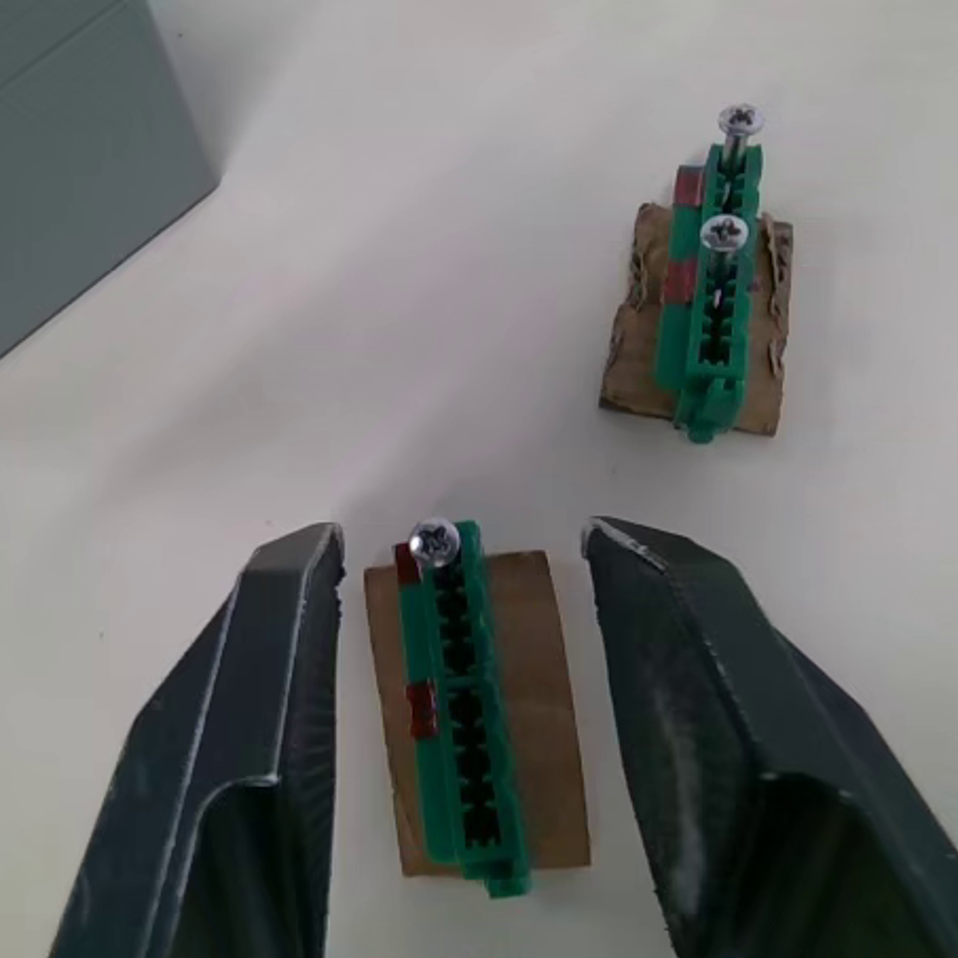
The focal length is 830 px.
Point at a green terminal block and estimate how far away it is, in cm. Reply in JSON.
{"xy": [466, 770], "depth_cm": 10.2}
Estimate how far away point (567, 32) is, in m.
0.16
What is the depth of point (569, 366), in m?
0.13
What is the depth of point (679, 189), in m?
0.13
